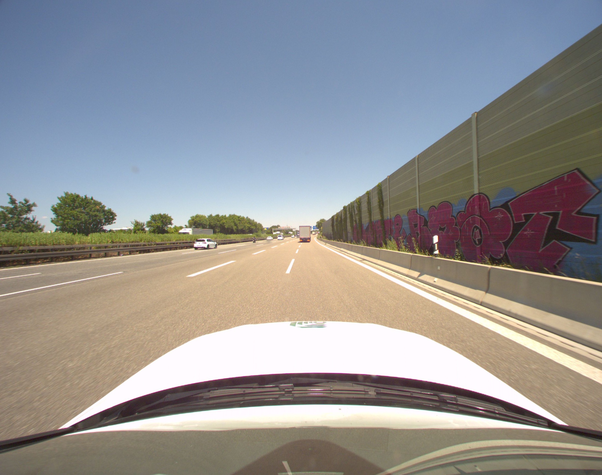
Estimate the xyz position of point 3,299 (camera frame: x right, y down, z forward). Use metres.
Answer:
(-8.11, 1.68, 6.05)

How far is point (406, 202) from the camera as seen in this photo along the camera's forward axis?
12877 mm

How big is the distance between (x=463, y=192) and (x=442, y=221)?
5.36 feet

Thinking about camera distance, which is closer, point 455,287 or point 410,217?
point 455,287

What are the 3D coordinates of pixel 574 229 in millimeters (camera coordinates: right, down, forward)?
(5920, -154, 4944)

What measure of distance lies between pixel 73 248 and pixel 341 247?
22.3m

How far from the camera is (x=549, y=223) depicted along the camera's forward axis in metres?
5.44

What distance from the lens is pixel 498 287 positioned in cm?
465

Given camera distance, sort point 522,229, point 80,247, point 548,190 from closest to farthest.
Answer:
point 548,190 → point 522,229 → point 80,247

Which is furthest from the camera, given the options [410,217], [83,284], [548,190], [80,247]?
[80,247]

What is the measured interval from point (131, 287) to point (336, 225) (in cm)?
3490

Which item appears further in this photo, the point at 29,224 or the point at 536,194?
the point at 29,224

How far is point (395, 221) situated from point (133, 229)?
199 feet

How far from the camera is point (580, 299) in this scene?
10.8 feet

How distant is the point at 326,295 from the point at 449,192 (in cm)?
697

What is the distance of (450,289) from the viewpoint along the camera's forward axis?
590 centimetres

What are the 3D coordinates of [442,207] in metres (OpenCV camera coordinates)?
(5.85, -1.20, 9.63)

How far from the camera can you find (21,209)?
32227 mm

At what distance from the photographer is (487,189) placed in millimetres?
7252

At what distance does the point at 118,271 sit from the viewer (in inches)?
430

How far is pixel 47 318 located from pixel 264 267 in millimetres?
7802

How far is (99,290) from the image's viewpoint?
6.85m

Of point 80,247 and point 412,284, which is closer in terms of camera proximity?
point 412,284
